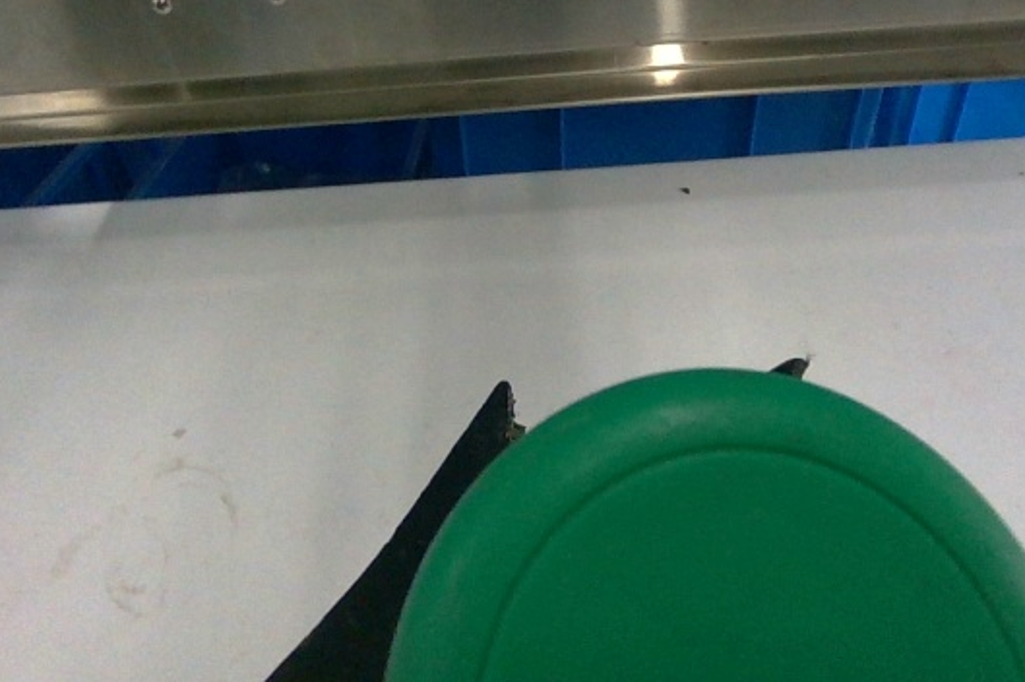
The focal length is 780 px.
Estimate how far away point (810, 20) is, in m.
0.374
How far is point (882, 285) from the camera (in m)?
0.412
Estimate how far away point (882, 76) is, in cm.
39.6
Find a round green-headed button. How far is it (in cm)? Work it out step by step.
Position in the image: (727, 547)
Opposite edges: (444, 525), (1006, 525)
Size in the image = 1006 − 444 = 562 px
Physical size ≈ 5.6 cm
Depth = focal length × physical size ÷ size in the image = 780 × 5.6 ÷ 562 = 7.8 cm
